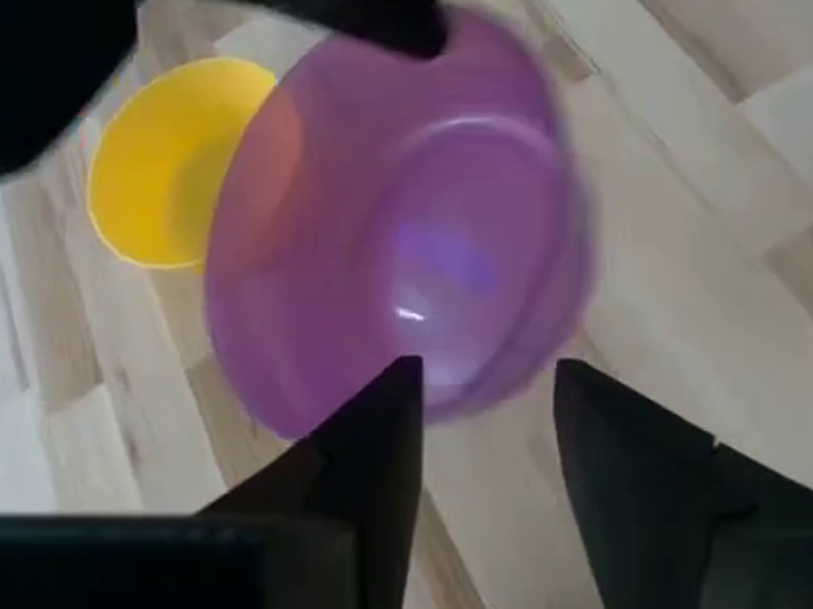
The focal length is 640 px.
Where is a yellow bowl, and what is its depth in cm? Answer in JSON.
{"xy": [177, 128], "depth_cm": 36.0}
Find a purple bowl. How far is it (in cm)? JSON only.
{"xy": [402, 234], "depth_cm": 20.3}
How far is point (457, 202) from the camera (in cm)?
19.4
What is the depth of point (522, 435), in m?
0.285
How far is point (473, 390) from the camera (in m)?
0.163
